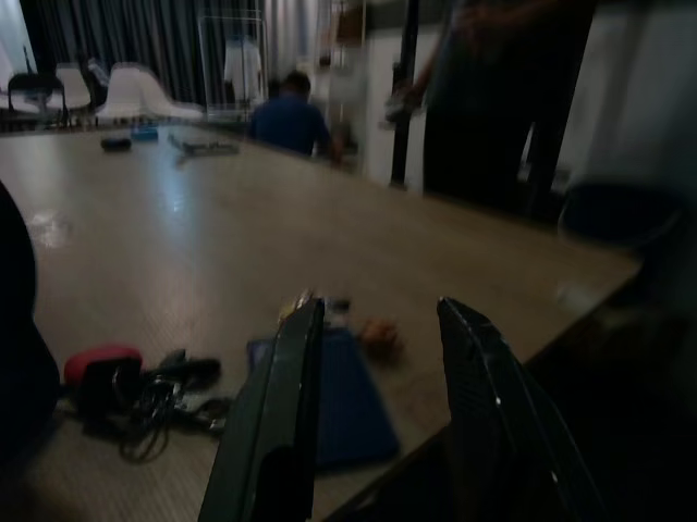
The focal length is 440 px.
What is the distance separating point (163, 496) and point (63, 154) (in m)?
0.946

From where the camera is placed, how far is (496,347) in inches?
3.36

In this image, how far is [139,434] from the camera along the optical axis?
23.5 centimetres

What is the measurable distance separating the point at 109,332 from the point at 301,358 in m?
0.303

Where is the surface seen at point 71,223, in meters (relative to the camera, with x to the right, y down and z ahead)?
(-0.347, -0.044, 0.532)

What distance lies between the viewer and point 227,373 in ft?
0.963

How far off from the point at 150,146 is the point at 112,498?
0.962 meters

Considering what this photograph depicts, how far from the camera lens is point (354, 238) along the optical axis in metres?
0.554

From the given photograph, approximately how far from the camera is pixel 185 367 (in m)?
0.275

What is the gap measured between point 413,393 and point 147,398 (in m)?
0.163

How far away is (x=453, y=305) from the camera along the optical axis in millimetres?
105

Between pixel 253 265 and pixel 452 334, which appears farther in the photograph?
pixel 253 265

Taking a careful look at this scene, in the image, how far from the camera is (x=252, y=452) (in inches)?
2.65

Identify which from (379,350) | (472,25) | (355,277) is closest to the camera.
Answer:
(379,350)

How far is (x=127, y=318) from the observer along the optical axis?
34.4 cm

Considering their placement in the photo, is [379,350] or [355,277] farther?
[355,277]

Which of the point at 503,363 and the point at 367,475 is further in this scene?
the point at 367,475

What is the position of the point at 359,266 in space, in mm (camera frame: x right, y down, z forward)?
(10, 8, 473)

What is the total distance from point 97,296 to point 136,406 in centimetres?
17.5

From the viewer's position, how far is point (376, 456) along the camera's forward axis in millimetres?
237

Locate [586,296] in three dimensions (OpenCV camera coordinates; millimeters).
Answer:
(237, 37, 435)

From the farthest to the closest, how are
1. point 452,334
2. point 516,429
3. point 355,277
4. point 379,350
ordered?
point 355,277 → point 379,350 → point 452,334 → point 516,429

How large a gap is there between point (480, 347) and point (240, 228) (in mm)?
493
